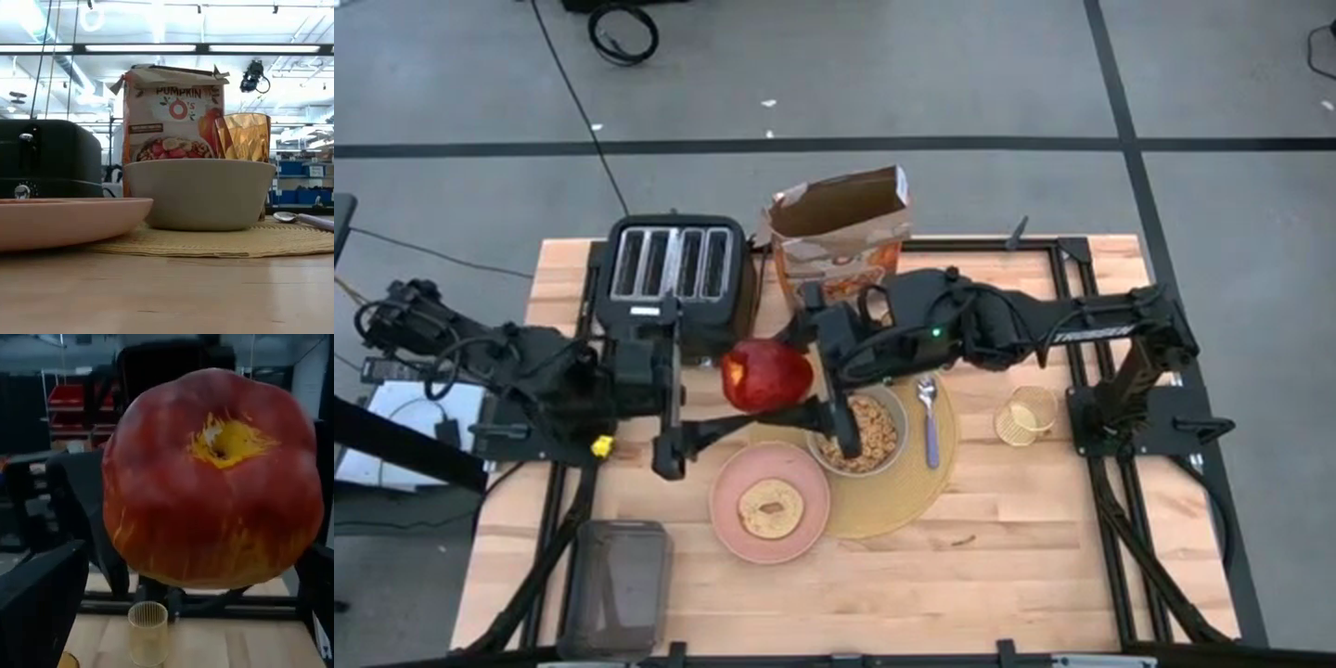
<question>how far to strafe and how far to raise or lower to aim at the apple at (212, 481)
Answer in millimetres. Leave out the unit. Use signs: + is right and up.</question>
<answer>(+1, +33)</answer>
